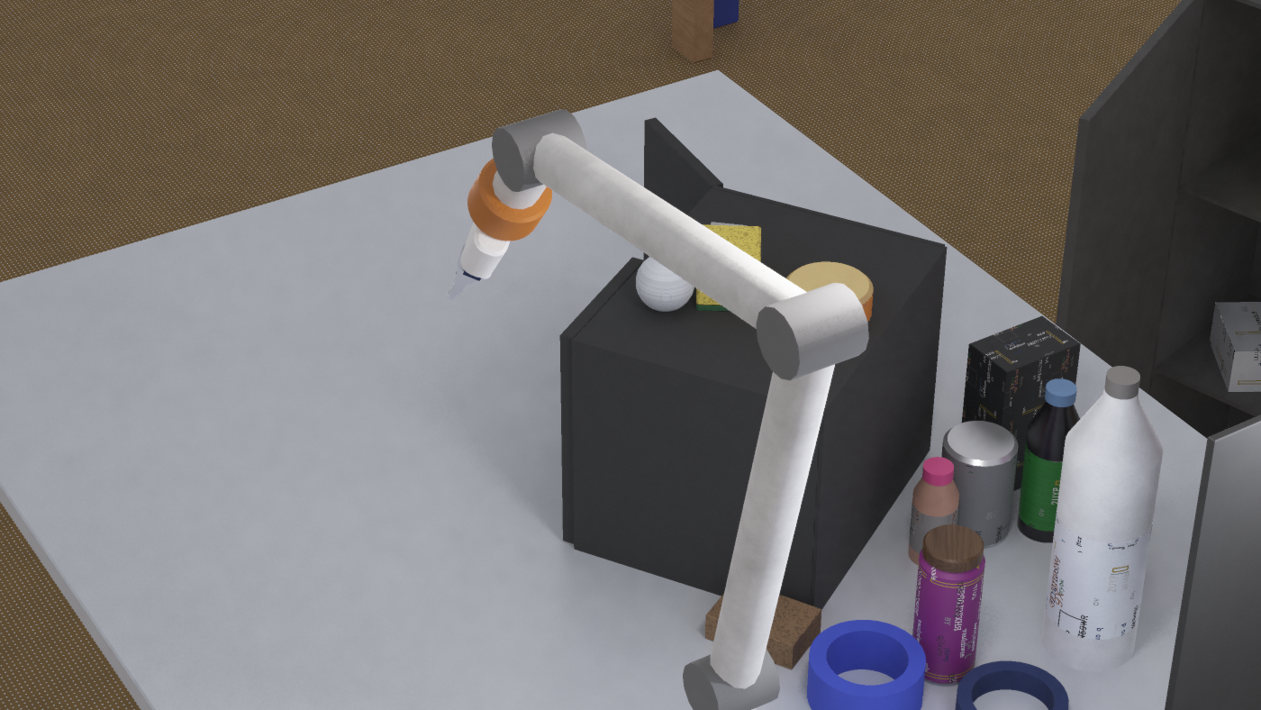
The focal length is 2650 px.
1. Is the spot at column 925, row 445 nearer to the point the photo was taken from than the spot at column 1109, row 489?
No
2. Depth of the ball located at column 661, row 286 from the viewer? A rough figure will do.
About 2.5 meters
3. Tell me how far into the scene the bottle located at column 932, row 503 sits, measured from the camera. A rough figure will do.
About 2.6 meters
